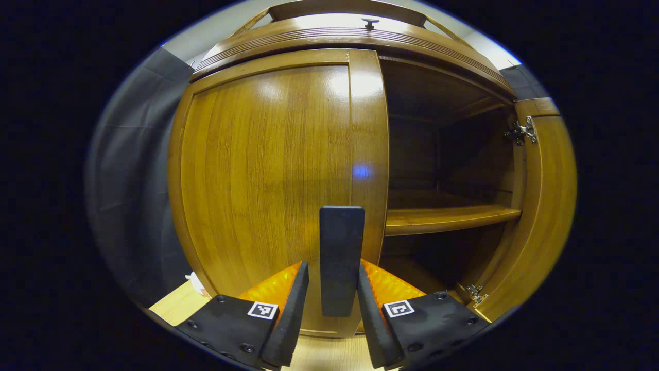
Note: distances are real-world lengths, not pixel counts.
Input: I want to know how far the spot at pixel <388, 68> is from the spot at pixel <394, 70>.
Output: Looks like 0.9 centimeters.
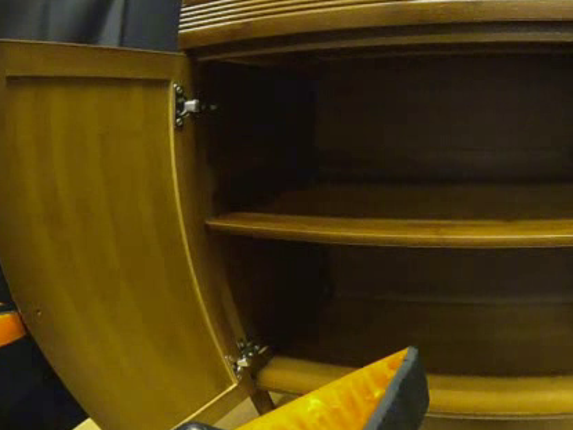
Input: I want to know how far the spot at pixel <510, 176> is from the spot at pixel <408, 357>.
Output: Looks like 71.4 centimeters.
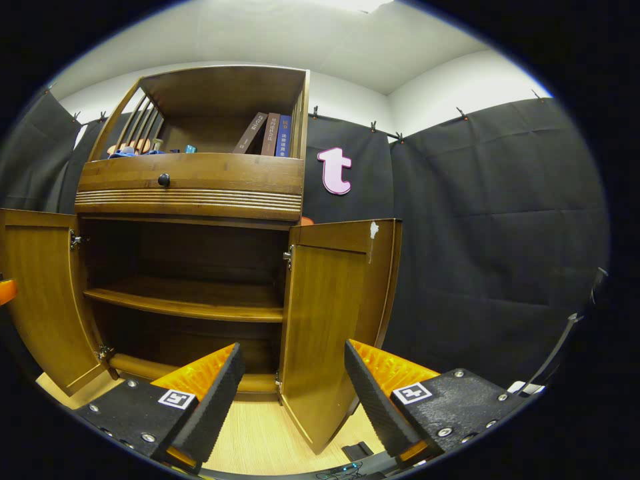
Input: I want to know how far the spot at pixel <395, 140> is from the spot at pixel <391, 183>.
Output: Looks like 45.6 centimeters.
